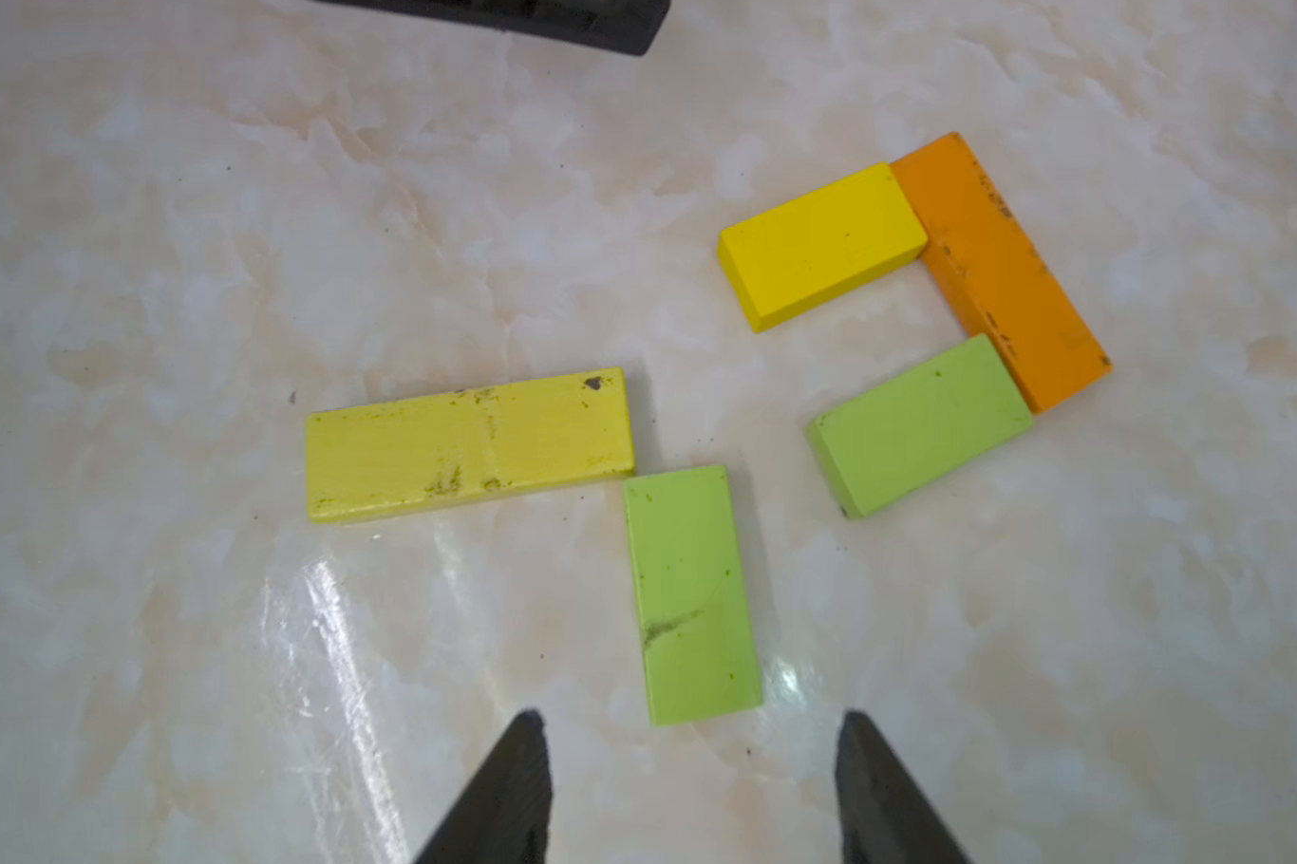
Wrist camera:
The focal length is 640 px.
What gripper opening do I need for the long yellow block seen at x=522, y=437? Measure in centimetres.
About 2.9cm.
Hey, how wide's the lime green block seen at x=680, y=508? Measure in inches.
About 1.1in.
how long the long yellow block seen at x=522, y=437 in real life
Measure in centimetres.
About 8.7cm.
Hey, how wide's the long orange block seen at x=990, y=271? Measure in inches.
About 1.2in.
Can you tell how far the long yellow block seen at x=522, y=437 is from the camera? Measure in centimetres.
About 17.7cm.
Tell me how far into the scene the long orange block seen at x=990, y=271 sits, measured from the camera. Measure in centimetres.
About 20.0cm.
